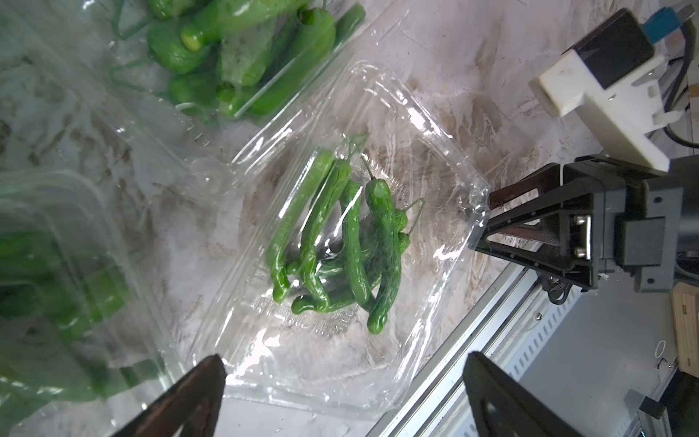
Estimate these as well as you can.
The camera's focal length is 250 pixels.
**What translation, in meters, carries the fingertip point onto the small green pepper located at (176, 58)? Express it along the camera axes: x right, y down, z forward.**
[-0.084, -0.128, 0.026]

